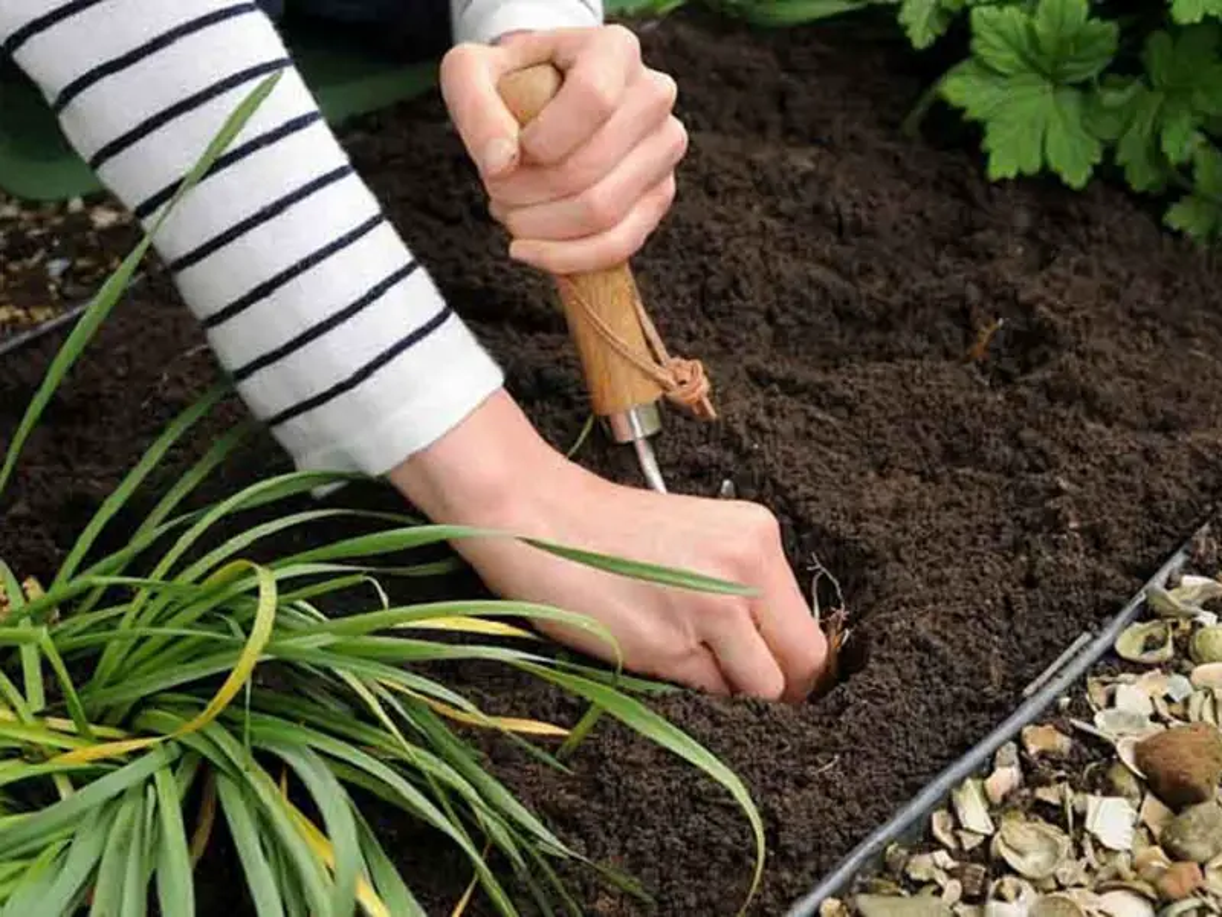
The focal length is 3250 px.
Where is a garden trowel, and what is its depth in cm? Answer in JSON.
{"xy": [614, 324], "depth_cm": 144.3}
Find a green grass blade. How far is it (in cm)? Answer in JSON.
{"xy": [556, 549], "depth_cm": 133.4}
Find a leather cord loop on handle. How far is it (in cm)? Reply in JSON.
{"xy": [659, 364], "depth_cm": 147.2}
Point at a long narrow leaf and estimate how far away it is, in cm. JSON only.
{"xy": [223, 690], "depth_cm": 128.6}
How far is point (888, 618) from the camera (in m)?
1.462
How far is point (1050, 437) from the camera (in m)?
1.571
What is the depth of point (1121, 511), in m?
1.525
